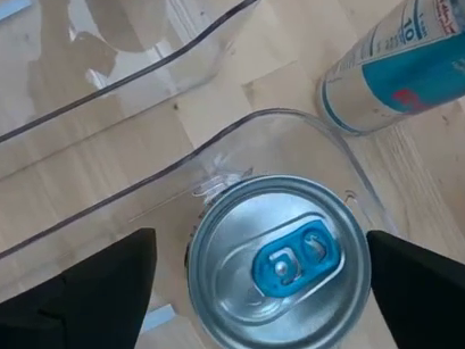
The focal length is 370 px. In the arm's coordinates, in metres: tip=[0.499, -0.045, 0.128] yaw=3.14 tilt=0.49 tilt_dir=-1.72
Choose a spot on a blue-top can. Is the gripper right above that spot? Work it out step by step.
Blue-top can: pixel (281, 267)
Going straight down, the gripper lands at: (262, 238)
Gap right in the image ≈ 0.003 m
Gap up in the image ≈ -0.007 m
Image right, in the arm's axes = (cos(yaw), sin(yaw)) = (cos(3.14), sin(3.14)) = (-1.000, 0.002)
Image up, in the arm's axes = (-sin(yaw), cos(yaw)) = (-0.002, -1.000)
Move = gap right × image right + gap up × image up = 0.003 × (-1.000, 0.002) + (-0.007) × (-0.002, -1.000) = (-0.003, 0.007) m
Goal = tip + move = (0.499, -0.045) + (-0.003, 0.007) = (0.496, -0.038) m
Distance to move = √((-0.003)² + 0.007²) = 0.008 m
Lined up (within 0.02 m)? 0.008 < 0.02, so yes
